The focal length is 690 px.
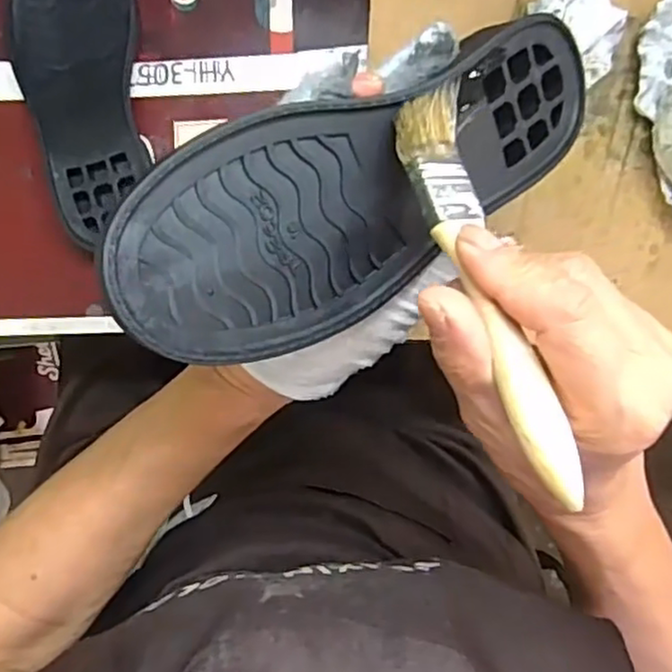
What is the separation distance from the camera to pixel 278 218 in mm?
234

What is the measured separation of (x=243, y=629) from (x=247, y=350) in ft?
0.288

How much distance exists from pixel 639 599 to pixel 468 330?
167mm

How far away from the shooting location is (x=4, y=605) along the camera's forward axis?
0.304 m

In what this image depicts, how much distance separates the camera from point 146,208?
8.06 inches

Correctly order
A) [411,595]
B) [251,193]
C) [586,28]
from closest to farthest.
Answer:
[251,193], [411,595], [586,28]

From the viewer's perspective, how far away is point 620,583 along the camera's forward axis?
0.954 feet

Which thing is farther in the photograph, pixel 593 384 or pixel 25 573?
pixel 25 573

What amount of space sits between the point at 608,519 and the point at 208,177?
0.655 feet

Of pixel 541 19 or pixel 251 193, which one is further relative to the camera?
pixel 541 19

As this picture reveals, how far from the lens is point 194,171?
0.213 metres

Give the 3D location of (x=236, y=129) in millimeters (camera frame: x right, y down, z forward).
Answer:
(-31, -65, 217)

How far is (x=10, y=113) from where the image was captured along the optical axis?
43.8 centimetres

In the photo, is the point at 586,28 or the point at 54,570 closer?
the point at 54,570

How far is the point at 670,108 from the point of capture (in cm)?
39.6

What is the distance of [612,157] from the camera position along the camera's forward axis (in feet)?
1.390

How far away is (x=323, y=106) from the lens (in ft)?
0.753

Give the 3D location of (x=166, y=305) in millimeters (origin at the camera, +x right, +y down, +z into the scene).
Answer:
(-51, -9, 210)

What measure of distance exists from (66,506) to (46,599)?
42 mm

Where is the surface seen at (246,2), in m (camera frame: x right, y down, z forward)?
(-0.056, -0.209, 0.434)

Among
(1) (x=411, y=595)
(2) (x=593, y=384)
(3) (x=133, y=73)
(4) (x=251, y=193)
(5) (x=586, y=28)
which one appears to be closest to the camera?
(2) (x=593, y=384)

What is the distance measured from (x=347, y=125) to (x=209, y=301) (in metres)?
0.078

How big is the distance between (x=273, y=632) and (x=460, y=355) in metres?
0.105
